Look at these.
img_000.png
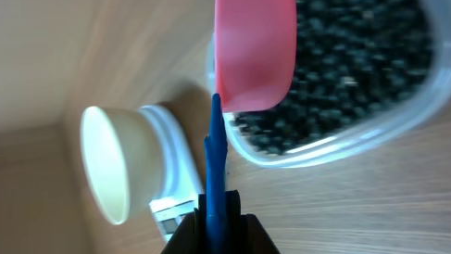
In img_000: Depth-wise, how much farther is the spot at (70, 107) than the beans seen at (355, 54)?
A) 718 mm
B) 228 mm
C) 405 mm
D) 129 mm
A

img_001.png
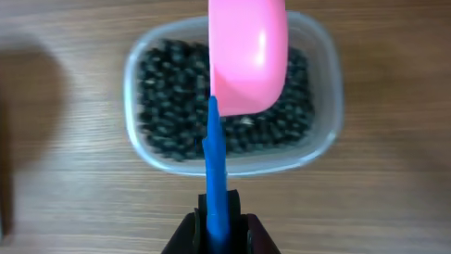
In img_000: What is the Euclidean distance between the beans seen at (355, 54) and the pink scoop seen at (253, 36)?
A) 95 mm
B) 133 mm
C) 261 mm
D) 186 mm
A

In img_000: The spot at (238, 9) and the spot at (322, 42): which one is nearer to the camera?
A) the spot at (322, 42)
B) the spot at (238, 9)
B

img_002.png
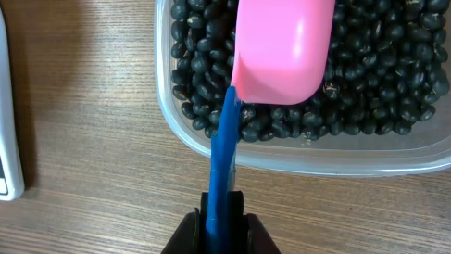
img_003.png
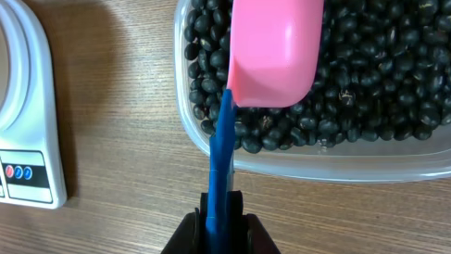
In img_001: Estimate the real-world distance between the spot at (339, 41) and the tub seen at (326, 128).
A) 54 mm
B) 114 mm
B

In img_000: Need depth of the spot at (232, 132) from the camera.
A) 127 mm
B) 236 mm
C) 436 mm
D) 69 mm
B

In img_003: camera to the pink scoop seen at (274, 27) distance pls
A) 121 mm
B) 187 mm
A

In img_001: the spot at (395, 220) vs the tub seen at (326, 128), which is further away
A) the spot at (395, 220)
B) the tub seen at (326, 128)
A

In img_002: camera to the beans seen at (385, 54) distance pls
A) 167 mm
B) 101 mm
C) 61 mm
A

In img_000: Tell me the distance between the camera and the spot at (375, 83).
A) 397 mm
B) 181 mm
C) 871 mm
B

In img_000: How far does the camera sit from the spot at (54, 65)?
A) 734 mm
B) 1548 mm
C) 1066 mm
A

